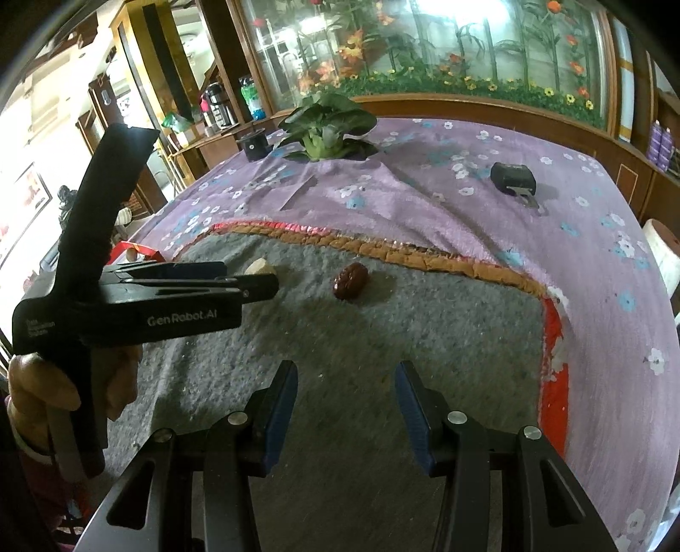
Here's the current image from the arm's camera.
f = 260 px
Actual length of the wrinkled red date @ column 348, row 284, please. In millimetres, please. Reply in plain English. 29 mm, roughly.
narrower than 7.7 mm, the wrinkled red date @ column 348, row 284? No.
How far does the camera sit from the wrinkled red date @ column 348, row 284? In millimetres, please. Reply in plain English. Close to 177 mm.
